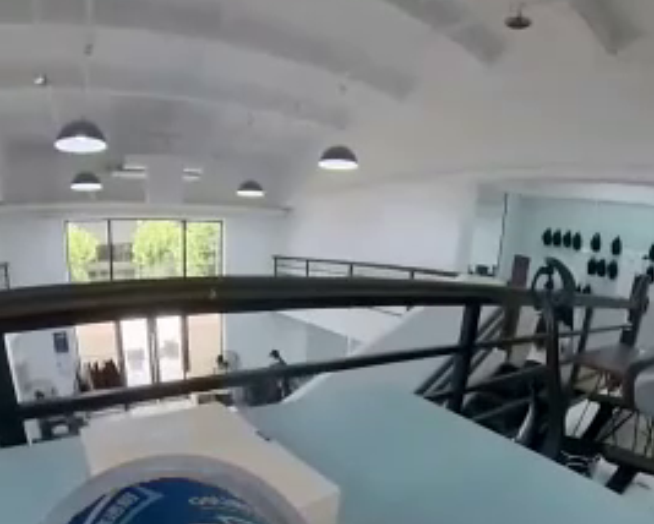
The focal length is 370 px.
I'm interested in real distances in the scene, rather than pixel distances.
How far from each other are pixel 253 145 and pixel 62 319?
677.1 cm

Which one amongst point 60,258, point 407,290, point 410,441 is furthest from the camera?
point 60,258

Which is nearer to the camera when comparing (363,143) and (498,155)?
(498,155)

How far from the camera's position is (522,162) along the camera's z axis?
4.271 metres

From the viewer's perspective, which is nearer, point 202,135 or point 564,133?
point 564,133

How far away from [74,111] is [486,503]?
6794 mm

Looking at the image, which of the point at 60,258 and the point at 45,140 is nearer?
the point at 45,140

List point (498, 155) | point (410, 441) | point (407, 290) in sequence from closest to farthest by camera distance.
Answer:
point (410, 441)
point (407, 290)
point (498, 155)

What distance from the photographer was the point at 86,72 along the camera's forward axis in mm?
4484

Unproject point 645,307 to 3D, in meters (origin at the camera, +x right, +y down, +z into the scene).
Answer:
(4.368, 0.306, 4.300)

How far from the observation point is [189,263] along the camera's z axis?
22.651ft

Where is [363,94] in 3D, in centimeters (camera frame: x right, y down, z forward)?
(54.2, -251.4, 566.8)

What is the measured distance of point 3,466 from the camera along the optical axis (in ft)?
1.319

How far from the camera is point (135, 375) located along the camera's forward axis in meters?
7.235

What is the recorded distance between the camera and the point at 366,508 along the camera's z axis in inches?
16.15

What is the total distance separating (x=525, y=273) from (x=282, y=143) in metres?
4.740

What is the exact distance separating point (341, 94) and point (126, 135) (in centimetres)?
345.2

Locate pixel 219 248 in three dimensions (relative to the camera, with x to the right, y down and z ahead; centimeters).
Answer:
(-205.3, -31.2, 714.2)

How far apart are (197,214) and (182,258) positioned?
34.38 inches

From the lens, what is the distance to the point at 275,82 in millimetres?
5471

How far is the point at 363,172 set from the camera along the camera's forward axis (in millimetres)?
6200

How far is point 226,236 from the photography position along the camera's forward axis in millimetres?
7152

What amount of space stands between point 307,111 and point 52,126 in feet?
13.254
